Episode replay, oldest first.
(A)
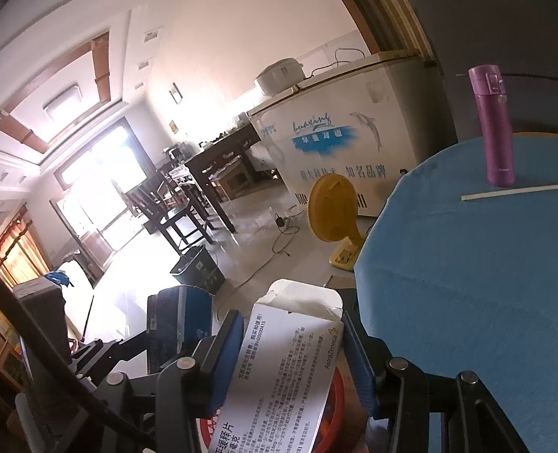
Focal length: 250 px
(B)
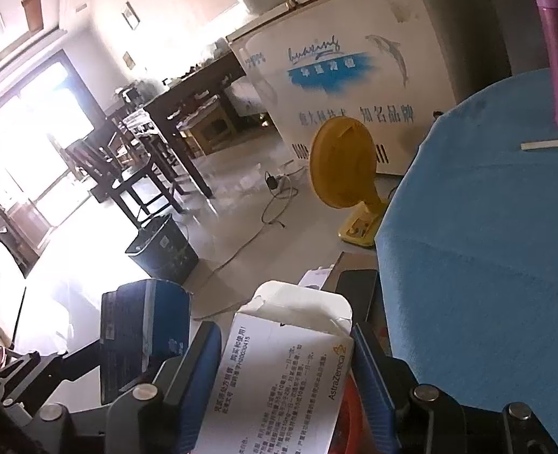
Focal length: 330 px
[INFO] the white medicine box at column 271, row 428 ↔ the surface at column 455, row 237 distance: 26.4 centimetres
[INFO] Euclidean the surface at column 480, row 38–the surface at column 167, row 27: 298.9 centimetres
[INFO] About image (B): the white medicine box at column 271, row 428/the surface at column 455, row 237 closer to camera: The white medicine box at column 271, row 428
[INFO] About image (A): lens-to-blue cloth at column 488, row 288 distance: 20.5 centimetres
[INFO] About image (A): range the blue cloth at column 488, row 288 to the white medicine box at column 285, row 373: 26.4 centimetres
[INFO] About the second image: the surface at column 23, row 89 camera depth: 362.6 centimetres
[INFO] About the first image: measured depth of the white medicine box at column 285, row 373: 9.1 centimetres
